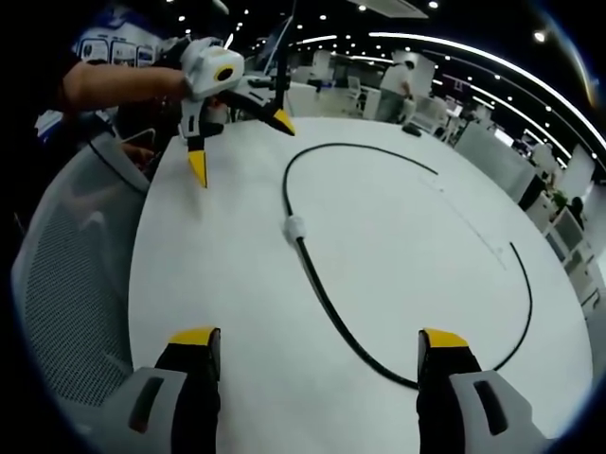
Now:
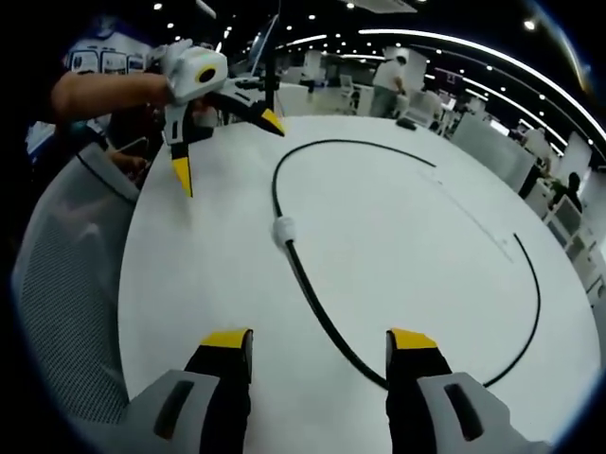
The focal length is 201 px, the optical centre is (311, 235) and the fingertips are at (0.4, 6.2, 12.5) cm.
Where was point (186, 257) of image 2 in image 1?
[197, 249]
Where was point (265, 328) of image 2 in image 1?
[271, 323]
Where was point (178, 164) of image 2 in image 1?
[194, 156]
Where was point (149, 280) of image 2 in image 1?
[159, 270]
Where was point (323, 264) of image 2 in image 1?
[331, 262]
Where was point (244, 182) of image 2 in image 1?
[254, 178]
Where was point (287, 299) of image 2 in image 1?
[296, 295]
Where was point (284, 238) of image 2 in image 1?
[295, 235]
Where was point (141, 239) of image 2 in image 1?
[152, 230]
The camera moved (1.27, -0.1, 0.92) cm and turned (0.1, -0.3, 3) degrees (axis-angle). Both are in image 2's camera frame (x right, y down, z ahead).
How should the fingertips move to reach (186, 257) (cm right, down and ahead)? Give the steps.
Match in image 1: (197, 249)
Lens distortion: too large to triangulate
Estimated depth ≈ 19.7 cm
Right of the camera ≈ -14.4 cm
Down from the camera ≈ 2.6 cm
Offset = (right, down, depth) - fingertips = (-14.4, 2.6, 19.7) - (0.4, 6.2, 12.5) = (-14.8, -3.6, 7.2) cm
If I closed now, would that point be between the fingertips? no
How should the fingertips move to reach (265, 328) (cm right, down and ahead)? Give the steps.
Match in image 1: (271, 323)
Lens distortion: too large to triangulate
Estimated depth ≈ 15.7 cm
Right of the camera ≈ -4.0 cm
Down from the camera ≈ 8.1 cm
Offset = (right, down, depth) - fingertips = (-4.0, 8.1, 15.7) - (0.4, 6.2, 12.5) = (-4.4, 1.9, 3.2) cm
If I closed now, would that point be between the fingertips? no
